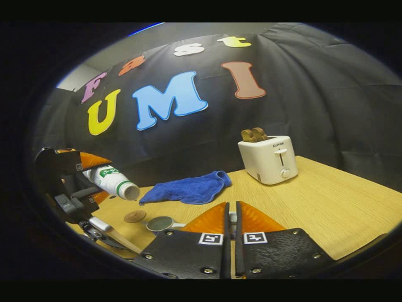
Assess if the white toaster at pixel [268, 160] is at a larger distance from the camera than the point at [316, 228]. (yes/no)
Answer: yes
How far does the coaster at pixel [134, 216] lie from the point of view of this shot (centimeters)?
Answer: around 38.8 centimeters
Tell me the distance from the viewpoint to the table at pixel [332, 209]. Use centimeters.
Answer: around 13.7 centimeters
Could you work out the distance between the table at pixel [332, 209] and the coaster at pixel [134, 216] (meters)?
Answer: around 0.551 meters
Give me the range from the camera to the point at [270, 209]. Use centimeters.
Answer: around 23.6 centimeters
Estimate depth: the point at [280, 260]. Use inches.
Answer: around 1.4 inches
